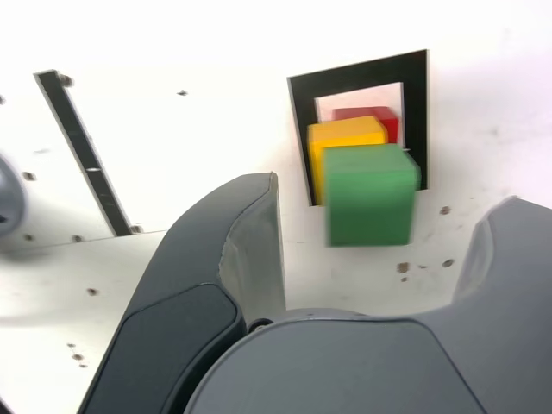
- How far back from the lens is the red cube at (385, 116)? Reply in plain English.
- The red cube at (385, 116) sits about 22.3 centimeters away.
